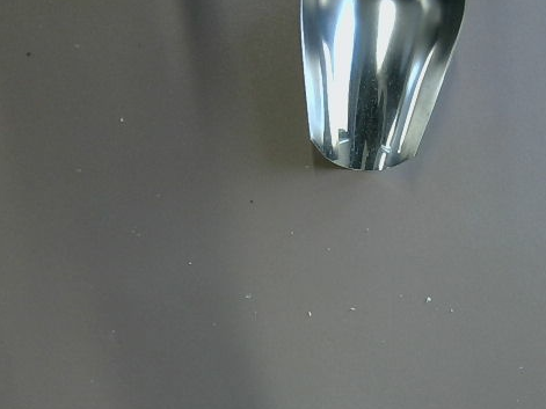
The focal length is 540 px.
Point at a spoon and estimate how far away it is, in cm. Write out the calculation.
Pixel: (379, 27)
Edge pixels: (304, 69), (446, 69)
Span in the image = 446 - 304 = 142 px
Real span ~ 8.7 cm
Depth = focal length * real span / span in the image = 540 * 8.7 / 142 = 33.1 cm
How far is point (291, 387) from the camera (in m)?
0.359
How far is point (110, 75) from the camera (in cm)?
34.1
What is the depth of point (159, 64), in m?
0.343
